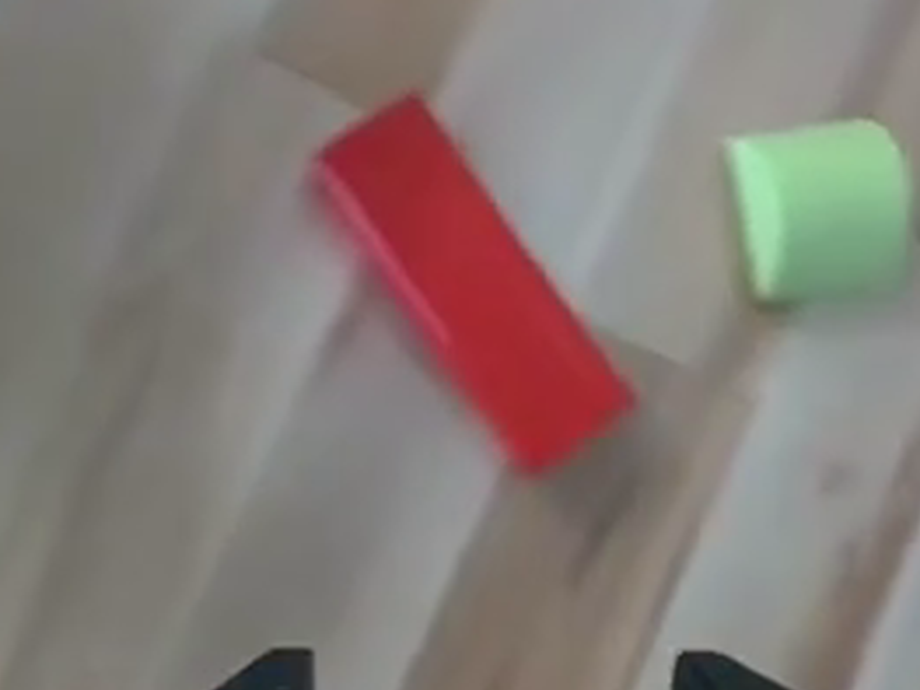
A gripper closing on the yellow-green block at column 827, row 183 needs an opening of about 3.3cm.
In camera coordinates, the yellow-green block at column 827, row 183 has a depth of 22.6cm.
